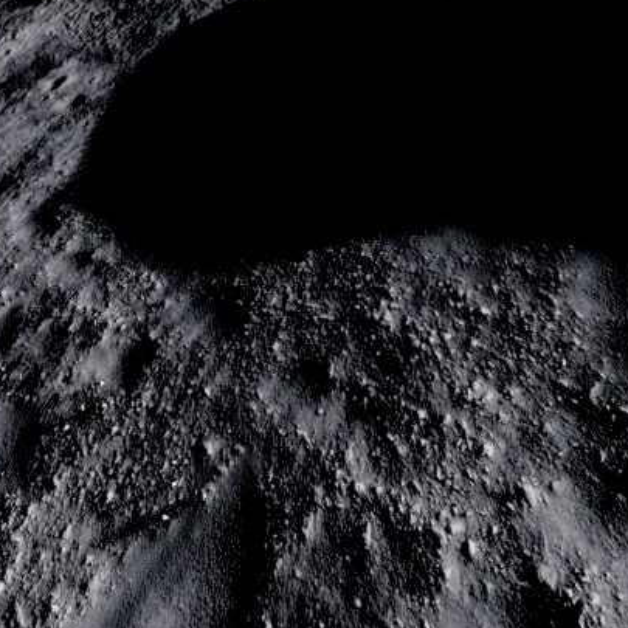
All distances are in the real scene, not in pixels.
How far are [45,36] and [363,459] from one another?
18.1 meters

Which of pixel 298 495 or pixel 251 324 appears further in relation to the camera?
pixel 251 324

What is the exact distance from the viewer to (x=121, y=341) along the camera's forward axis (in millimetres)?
5522

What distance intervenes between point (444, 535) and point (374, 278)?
2384mm

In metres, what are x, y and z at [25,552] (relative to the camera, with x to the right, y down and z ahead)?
(-2.21, 1.80, 4.16)

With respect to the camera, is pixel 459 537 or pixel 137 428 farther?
pixel 137 428

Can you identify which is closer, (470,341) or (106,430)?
(470,341)

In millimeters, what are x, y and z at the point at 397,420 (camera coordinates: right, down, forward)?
(668, 814, 4024)

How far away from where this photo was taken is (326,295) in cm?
506

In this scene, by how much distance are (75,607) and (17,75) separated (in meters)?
14.8

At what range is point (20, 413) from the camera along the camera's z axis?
5.14m

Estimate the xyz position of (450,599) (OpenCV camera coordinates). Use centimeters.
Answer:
(85, 172, 328)

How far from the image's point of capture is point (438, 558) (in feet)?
11.2

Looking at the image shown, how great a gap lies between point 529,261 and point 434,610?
117 inches

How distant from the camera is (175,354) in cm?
520

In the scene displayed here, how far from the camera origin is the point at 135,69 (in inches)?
483

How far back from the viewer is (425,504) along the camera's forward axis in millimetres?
3622

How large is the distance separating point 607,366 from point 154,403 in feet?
12.9

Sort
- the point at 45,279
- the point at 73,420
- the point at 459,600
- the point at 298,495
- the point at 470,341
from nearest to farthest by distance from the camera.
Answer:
the point at 459,600 → the point at 298,495 → the point at 470,341 → the point at 73,420 → the point at 45,279

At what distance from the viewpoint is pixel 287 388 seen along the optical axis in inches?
176

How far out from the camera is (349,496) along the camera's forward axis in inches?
149

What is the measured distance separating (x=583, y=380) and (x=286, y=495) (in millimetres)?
2424

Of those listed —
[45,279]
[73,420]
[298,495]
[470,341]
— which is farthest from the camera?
[45,279]
